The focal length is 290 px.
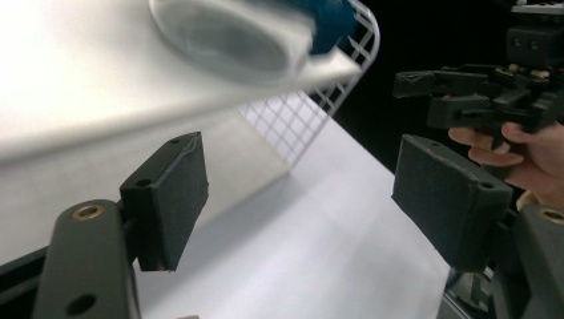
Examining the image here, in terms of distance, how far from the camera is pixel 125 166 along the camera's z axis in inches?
13.06

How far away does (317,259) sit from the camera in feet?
1.259

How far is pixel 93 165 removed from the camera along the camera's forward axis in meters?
0.315

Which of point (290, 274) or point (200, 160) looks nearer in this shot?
point (200, 160)

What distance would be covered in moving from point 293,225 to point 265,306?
4.68 inches

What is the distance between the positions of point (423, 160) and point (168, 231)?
8.1 cm

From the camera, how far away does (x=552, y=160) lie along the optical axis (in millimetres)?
266

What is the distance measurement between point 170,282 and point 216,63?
0.218 m

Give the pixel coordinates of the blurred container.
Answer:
(246,33)

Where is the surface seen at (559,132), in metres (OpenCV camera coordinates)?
(0.238, -0.024, 0.247)

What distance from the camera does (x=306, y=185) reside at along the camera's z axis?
0.471 m

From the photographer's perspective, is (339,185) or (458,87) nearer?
(458,87)

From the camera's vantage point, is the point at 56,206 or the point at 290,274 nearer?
the point at 56,206

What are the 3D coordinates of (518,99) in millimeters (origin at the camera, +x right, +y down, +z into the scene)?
(192, -49, 233)

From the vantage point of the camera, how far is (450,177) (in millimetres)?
83

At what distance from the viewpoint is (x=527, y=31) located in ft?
0.829

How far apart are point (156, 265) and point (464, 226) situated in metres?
0.085

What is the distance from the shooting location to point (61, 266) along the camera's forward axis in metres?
0.054
